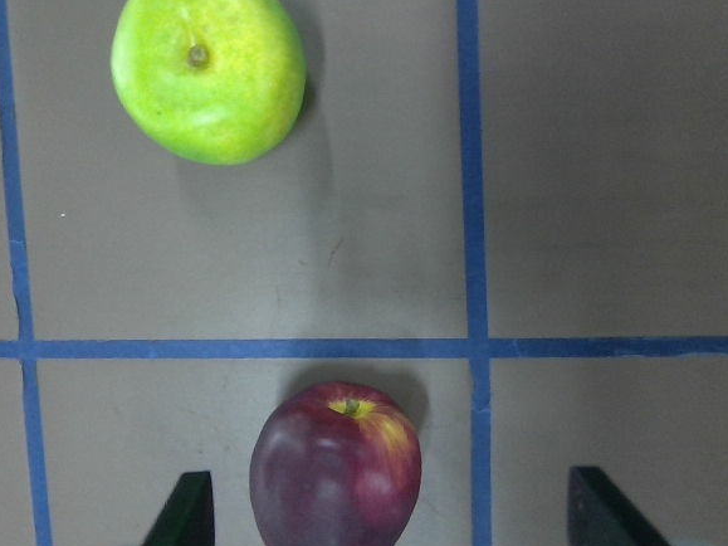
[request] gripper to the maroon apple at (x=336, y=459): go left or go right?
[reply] Left
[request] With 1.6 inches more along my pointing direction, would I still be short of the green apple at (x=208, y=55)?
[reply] Yes
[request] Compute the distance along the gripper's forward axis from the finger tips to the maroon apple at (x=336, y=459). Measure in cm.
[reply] 7.5 centimetres
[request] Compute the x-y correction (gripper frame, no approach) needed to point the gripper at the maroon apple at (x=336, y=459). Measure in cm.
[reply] Left 1.5 centimetres / down 2.7 centimetres
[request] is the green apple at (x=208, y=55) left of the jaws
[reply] Yes
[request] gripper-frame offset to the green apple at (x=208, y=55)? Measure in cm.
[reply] Left 6.5 centimetres / up 13.3 centimetres / forward 8.2 centimetres
